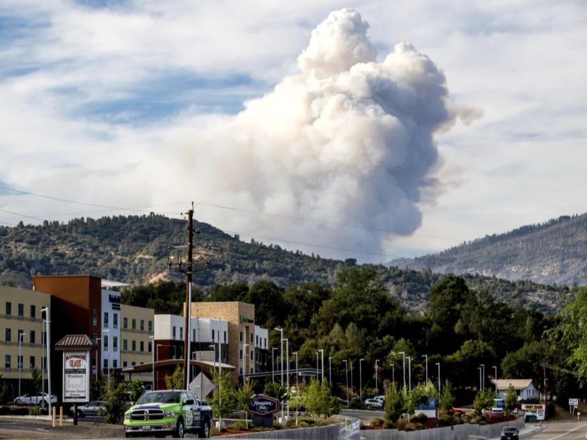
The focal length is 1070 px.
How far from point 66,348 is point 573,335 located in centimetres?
3084

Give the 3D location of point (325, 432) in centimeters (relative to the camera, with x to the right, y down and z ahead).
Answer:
(205, 1360, 6844)

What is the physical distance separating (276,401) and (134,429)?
24552 millimetres

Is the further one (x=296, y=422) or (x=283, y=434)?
(x=296, y=422)

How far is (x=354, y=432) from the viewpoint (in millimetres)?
77013

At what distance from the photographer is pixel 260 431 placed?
191 feet

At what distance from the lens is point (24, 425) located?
56.0 m

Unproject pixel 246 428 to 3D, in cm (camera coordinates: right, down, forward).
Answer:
(-286, 1259, 6462)

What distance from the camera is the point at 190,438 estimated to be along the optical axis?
1772 inches

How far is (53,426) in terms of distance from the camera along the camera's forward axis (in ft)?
174

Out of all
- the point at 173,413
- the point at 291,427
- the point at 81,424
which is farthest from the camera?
the point at 291,427

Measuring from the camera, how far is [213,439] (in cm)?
4440

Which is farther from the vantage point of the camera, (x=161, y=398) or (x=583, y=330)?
(x=583, y=330)

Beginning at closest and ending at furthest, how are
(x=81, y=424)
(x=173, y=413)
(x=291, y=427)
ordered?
1. (x=173, y=413)
2. (x=81, y=424)
3. (x=291, y=427)

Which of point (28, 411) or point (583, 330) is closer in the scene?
point (583, 330)

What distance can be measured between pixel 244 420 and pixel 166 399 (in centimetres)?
2700

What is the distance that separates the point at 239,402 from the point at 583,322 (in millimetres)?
25725

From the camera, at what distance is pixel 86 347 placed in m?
52.5

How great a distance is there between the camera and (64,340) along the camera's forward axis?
53.1 metres

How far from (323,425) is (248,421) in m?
9.34

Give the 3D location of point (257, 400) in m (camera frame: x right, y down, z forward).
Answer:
(-2.28, 11.38, 67.43)

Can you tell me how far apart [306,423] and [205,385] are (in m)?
23.1

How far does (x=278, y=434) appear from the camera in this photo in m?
58.9
